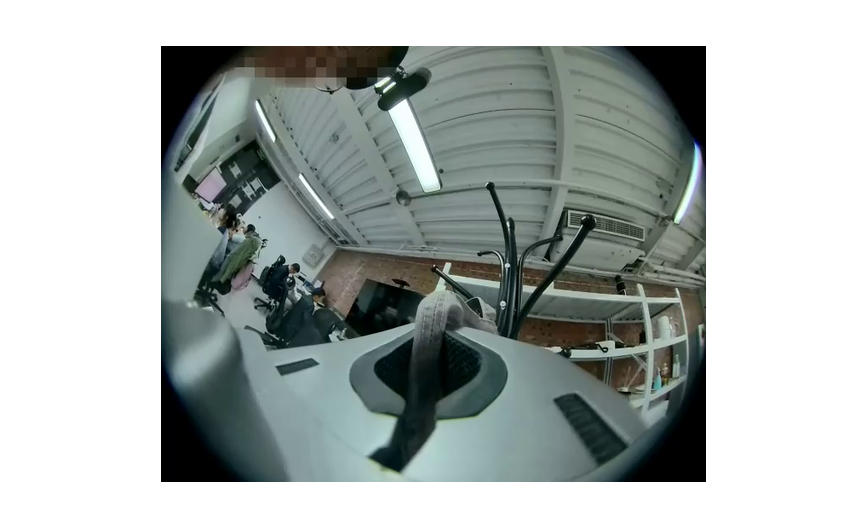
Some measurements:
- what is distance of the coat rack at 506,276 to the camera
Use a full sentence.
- Seen from the camera, the coat rack at 506,276 lies at a depth of 0.26 m.
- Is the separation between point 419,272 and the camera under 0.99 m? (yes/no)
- No
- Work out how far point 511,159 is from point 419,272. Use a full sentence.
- Point 511,159 and point 419,272 sit about 1.95 m from each other.
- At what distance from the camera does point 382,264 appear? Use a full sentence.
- From where the picture was taken, point 382,264 is about 2.57 m away.
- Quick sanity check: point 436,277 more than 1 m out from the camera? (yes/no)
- Yes
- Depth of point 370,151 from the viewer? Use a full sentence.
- From the lens, point 370,151 is about 1.20 m away.
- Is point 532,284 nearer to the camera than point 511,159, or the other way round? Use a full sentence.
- Of point 511,159 and point 532,284, the shallower in depth is point 511,159.
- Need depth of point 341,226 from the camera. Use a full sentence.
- Looking through the camera, point 341,226 is about 3.16 m away.
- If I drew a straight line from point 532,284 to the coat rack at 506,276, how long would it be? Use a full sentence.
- A straight line from point 532,284 to the coat rack at 506,276 would be 1.60 m long.
